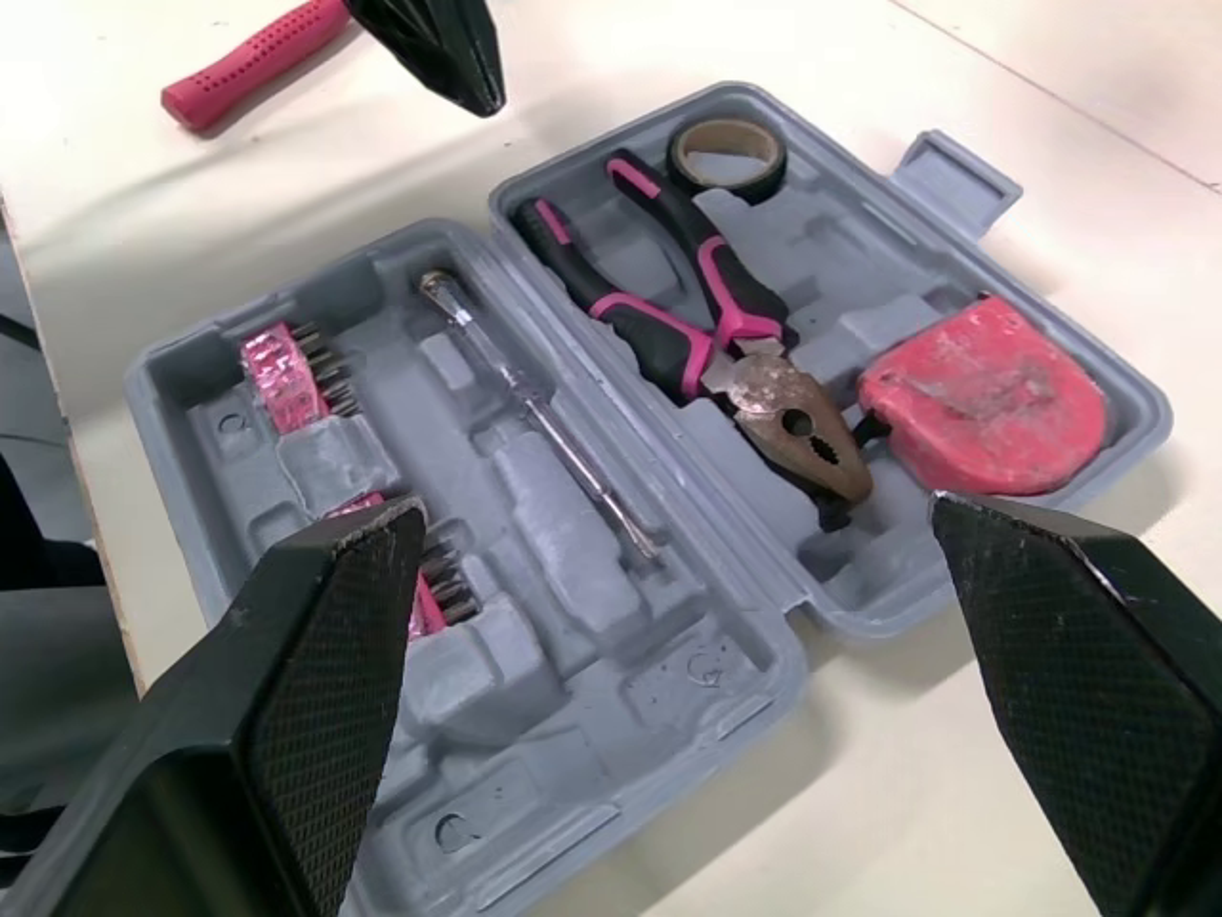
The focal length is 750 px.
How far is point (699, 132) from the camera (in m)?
0.28
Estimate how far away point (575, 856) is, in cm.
15.9
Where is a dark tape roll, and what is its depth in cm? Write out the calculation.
Location: (722, 134)
Edge pixels: (669, 149), (786, 167)
Apparent size = sqrt((786 - 669)**2 + (167 - 149)**2) = 118 px
True size ~ 4.3 cm
Distance = focal length * true size / apparent size = 750 * 4.3 / 118 = 27.3 cm
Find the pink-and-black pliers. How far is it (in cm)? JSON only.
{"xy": [736, 363], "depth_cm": 22.1}
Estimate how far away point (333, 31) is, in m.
0.36
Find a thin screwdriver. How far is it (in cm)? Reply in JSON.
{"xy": [443, 291], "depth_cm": 24.8}
